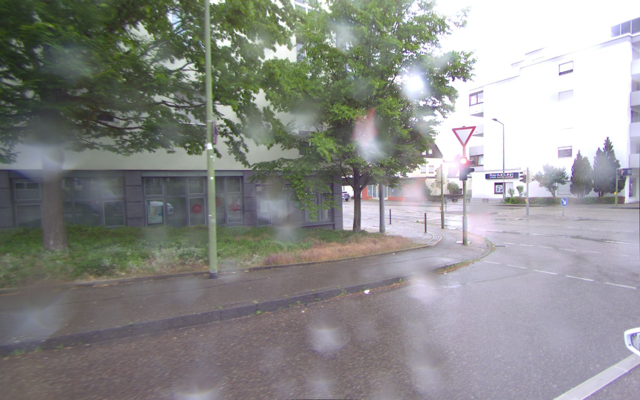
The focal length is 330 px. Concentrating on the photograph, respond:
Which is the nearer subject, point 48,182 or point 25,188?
point 48,182

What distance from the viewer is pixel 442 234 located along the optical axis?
14.5 m

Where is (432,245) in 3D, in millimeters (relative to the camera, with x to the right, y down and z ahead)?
(3661, 1379, 10871)

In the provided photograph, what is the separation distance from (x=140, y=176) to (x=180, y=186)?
51.4 inches

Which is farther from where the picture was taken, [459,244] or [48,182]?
[459,244]

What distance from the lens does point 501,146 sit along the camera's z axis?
138 feet

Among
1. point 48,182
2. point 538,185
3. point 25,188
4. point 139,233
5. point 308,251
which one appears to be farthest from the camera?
point 538,185

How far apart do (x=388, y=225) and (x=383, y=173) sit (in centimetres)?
821

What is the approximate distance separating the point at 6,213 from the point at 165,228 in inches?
164

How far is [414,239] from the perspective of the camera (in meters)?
12.3

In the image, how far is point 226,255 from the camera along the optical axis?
272 inches

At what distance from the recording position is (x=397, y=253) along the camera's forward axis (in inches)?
352

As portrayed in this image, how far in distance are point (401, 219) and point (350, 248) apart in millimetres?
14813

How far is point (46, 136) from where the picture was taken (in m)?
5.59

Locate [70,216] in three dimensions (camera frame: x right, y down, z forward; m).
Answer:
(-7.51, 0.40, 9.78)

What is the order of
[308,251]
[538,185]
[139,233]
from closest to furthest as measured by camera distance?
[308,251] < [139,233] < [538,185]

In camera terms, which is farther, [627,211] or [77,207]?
[627,211]

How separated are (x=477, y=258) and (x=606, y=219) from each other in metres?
14.8

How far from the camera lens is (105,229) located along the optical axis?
9035 millimetres

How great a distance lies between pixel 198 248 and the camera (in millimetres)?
6740

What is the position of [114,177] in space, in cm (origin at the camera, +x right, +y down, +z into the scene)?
(-657, -75, 1038)

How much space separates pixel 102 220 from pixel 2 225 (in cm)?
224

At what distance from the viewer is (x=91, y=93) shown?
5.18 meters
